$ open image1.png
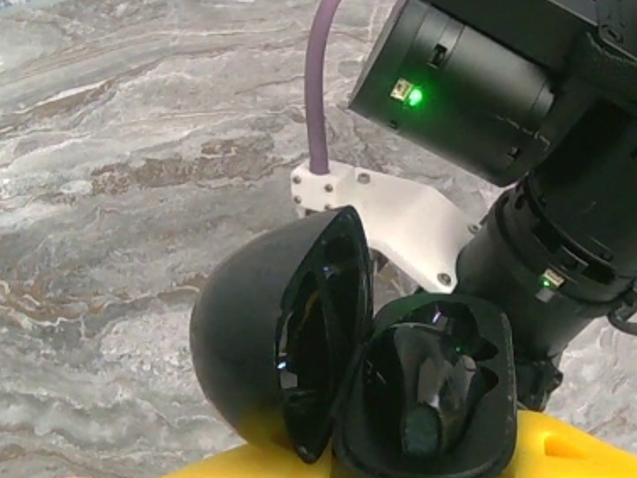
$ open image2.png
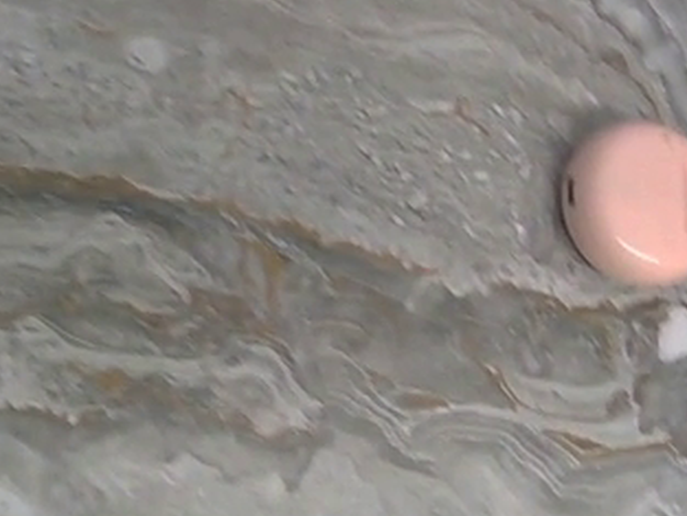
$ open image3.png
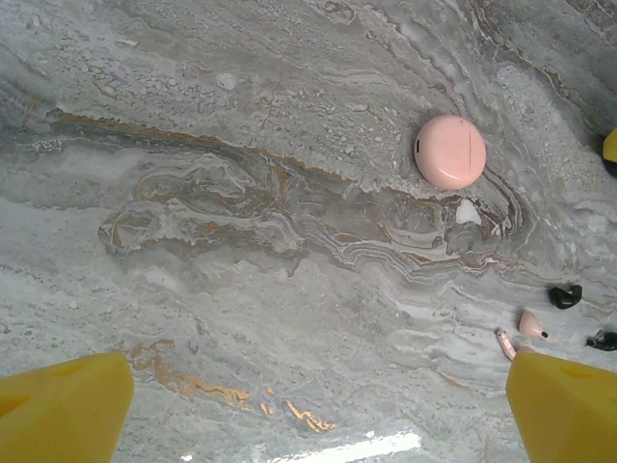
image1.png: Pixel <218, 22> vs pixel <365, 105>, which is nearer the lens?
The closer one is pixel <365, 105>.
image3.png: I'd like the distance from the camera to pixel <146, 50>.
I'd estimate 20.2 cm.
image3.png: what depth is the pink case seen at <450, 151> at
Depth: 23.9 cm.
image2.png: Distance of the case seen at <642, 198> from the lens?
Roughly 25.0 cm from the viewpoint.
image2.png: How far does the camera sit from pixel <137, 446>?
Close to 19.8 cm.
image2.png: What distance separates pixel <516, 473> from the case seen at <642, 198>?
Roughly 8.5 cm in a straight line.
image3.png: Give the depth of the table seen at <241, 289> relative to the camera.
20.4 cm.
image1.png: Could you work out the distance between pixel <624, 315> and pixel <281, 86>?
34.9 cm or so.
